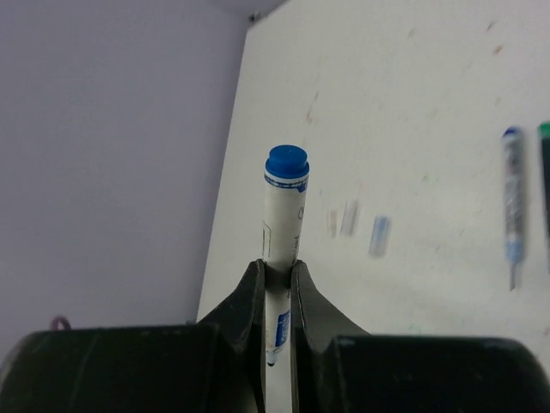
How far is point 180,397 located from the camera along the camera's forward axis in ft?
0.10

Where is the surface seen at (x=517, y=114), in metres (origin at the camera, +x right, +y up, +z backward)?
(0.188, 0.077, -0.267)

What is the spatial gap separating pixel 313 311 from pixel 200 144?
2.374ft

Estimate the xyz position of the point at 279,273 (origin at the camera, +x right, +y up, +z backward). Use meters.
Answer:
(-0.001, -0.025, -0.140)

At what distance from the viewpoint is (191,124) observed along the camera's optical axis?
74.4cm

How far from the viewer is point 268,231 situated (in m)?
0.13

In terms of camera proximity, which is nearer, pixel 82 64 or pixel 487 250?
pixel 487 250

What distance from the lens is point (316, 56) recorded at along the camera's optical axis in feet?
1.64

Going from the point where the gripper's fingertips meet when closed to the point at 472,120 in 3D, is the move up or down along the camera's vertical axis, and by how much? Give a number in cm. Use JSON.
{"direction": "up", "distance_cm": 9.8}

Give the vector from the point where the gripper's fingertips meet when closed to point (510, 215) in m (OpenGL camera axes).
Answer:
(0.180, 0.015, -0.113)

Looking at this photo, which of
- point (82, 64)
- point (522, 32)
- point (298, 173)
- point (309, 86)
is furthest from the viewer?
point (82, 64)

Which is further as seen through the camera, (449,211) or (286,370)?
(286,370)

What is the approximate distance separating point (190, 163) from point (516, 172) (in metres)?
0.64

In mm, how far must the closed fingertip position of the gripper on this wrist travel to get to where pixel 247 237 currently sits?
457

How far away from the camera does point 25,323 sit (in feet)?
2.06

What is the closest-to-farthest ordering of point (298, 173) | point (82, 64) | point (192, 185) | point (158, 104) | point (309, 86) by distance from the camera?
point (298, 173)
point (309, 86)
point (82, 64)
point (158, 104)
point (192, 185)

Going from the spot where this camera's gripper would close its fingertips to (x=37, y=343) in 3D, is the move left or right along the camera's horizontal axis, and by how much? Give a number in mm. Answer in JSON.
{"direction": "left", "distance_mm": 23}

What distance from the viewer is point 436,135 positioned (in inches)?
12.71

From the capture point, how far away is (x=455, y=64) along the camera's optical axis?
0.32 meters

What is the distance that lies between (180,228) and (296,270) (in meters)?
0.68

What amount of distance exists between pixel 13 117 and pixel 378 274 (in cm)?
64.8

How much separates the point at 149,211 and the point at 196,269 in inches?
7.05

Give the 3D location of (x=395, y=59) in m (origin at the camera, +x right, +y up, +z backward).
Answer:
(0.128, 0.170, -0.376)

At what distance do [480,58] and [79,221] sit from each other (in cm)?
69.1

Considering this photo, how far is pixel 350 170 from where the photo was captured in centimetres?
41.4

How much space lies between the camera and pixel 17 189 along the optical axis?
0.59m

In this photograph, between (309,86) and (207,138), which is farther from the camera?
(207,138)
